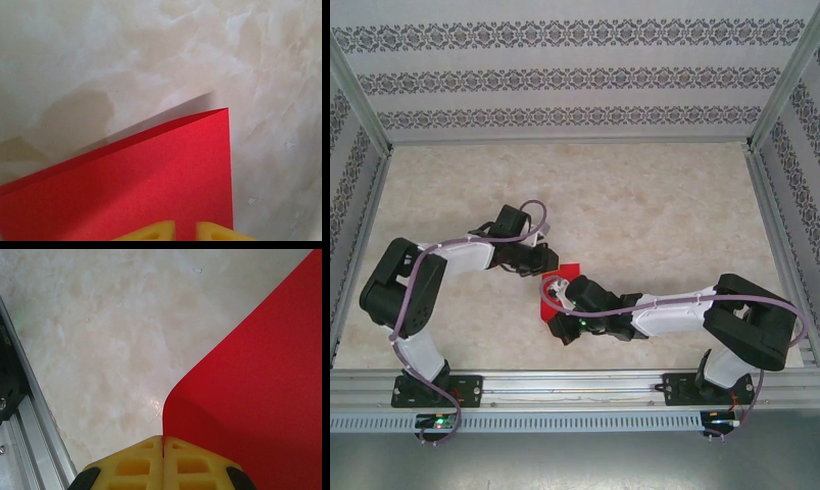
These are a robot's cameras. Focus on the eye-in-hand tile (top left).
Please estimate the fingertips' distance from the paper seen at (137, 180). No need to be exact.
0.03 meters.
